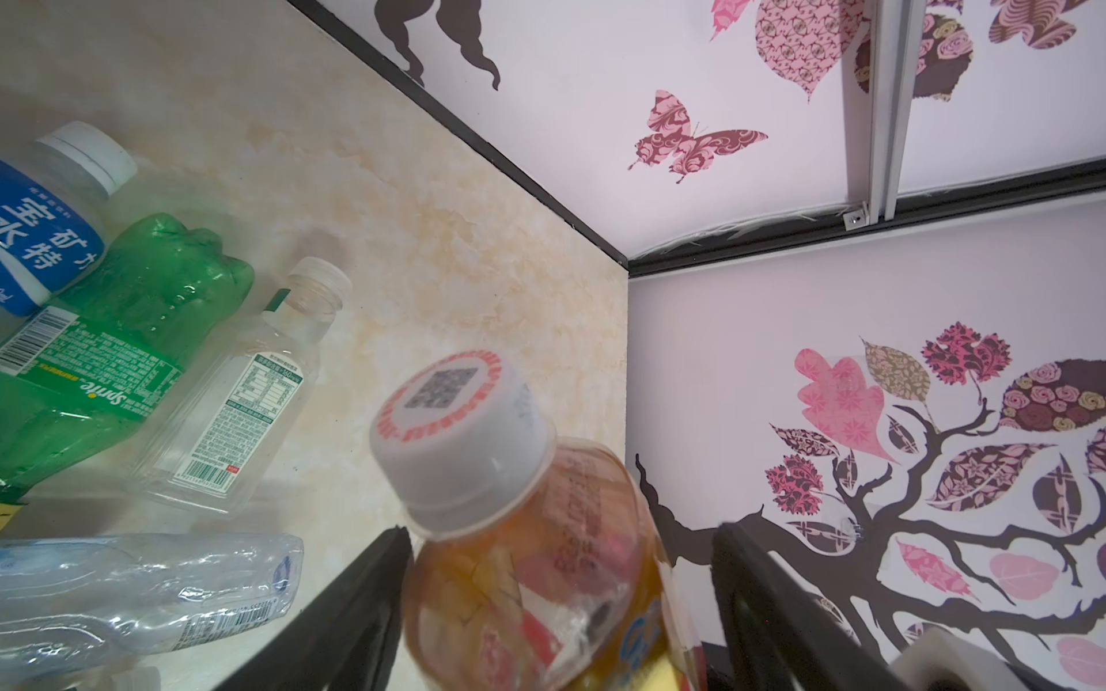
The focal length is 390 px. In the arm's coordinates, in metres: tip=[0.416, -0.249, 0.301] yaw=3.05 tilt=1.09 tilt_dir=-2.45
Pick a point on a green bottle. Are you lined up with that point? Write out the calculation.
Green bottle: pixel (120, 334)
Spot straight below the gripper: (556, 551)
Offset right in the image ≈ -0.057 m
Offset up in the image ≈ 0.069 m
Image right, in the arm's axes = (cos(yaw), sin(yaw)) = (cos(3.05), sin(3.05)) = (-0.996, 0.091)
Image up, in the arm's axes = (-sin(yaw), cos(yaw)) = (-0.091, -0.996)
Move = offset right × image right + offset up × image up = -0.057 × (-0.996, 0.091) + 0.069 × (-0.091, -0.996) = (0.050, -0.074) m
Target = tip + move = (0.416, -0.249) + (0.050, -0.074) = (0.466, -0.323) m
Distance to move = √(0.050² + (-0.074)²) = 0.089 m
Lined up (within 0.02 m)? 0.089 ≥ 0.02, so no
